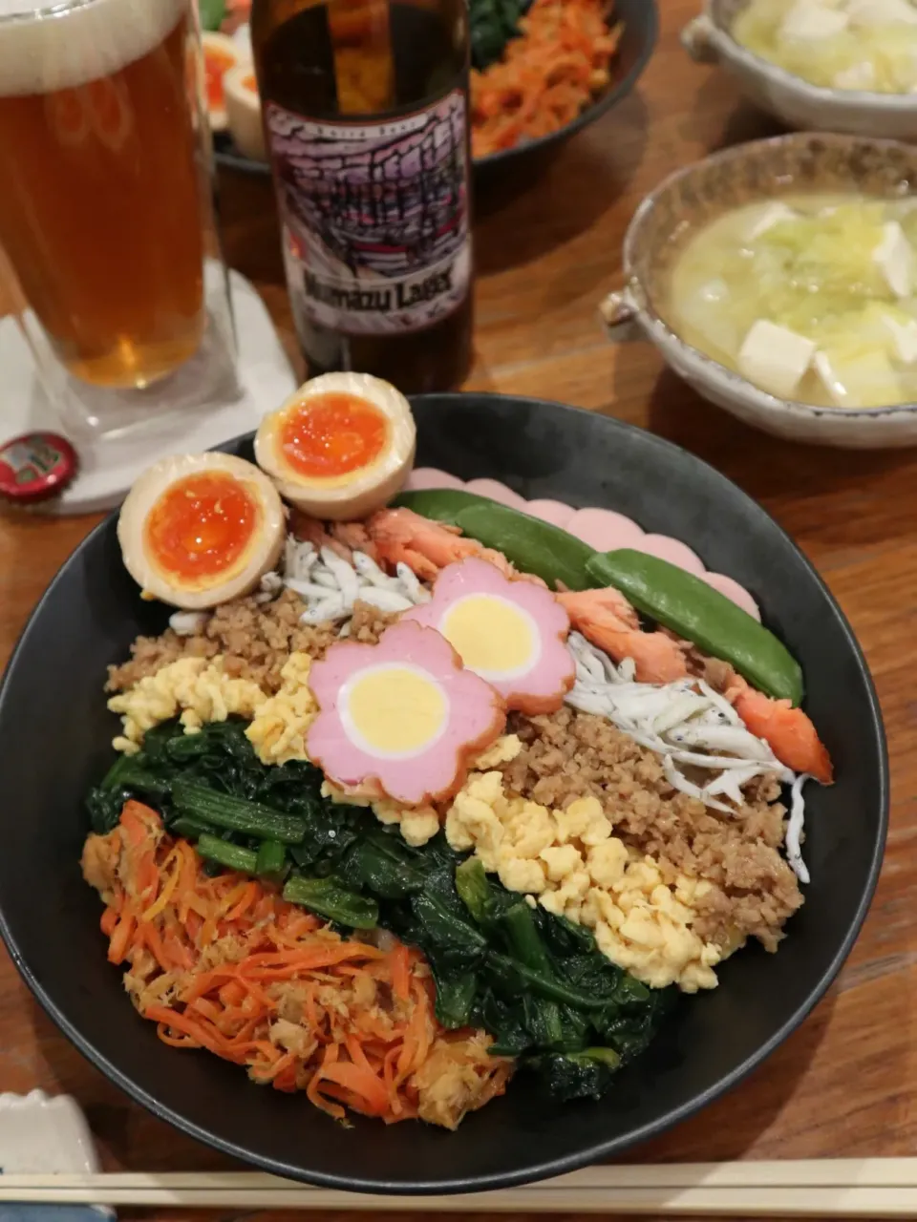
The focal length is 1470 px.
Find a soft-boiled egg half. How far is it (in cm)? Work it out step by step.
Position in the image: (201, 529)
Opposite edges: (122, 554), (282, 504)
Span in the image = sqrt((282 - 122)^2 + (554 - 504)^2) = 168 px
True span: about 4.5 cm
Depth = focal length * true span / span in the image = 1470 * 4.5 / 168 = 39.4 cm
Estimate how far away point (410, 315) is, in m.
0.44
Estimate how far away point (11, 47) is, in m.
0.37
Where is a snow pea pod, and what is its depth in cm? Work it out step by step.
Position in the image: (703, 619)
Opposite edges: (603, 553), (801, 684)
Span in the image = sqrt((801 - 603)^2 + (684 - 553)^2) = 237 px
True span: about 6.3 cm
Depth = focal length * true span / span in the image = 1470 * 6.3 / 237 = 39.1 cm
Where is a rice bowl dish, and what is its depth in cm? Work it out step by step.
Position in the image: (437, 790)
Opposite edges: (95, 784), (799, 808)
Span in the image = sqrt((799 - 95)^2 + (808 - 784)^2) = 704 px
True span: about 17.5 cm
Depth = focal length * true span / span in the image = 1470 * 17.5 / 704 = 36.5 cm
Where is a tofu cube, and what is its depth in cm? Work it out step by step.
Position in the image: (861, 379)
Opposite edges: (816, 368), (904, 389)
Span in the image = sqrt((904 - 816)^2 + (389 - 368)^2) = 90 px
True span: about 2.7 cm
Depth = focal length * true span / span in the image = 1470 * 2.7 / 90 = 44.1 cm
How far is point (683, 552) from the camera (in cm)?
41.0
